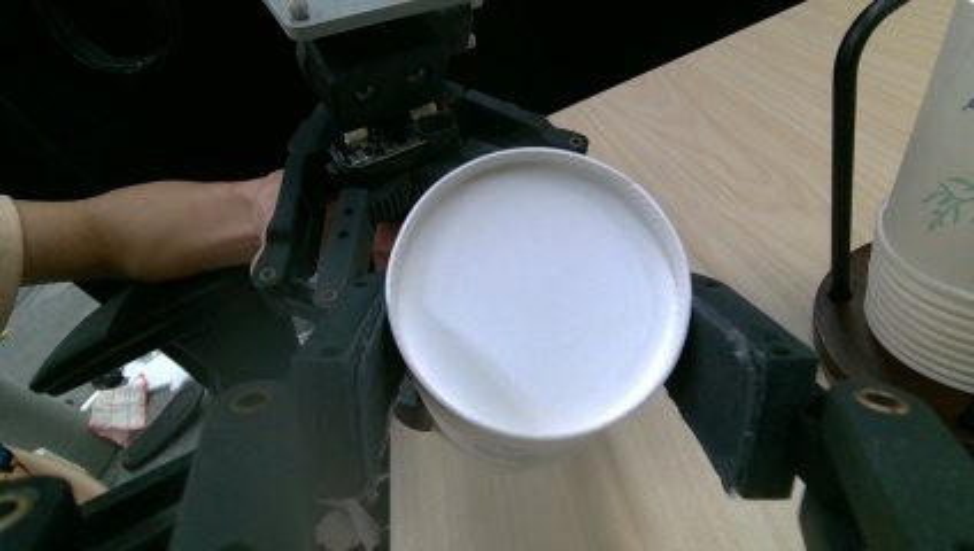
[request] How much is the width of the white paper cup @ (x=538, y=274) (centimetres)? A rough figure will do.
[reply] 5 cm.
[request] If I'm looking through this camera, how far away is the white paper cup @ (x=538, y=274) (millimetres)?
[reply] 86 mm.
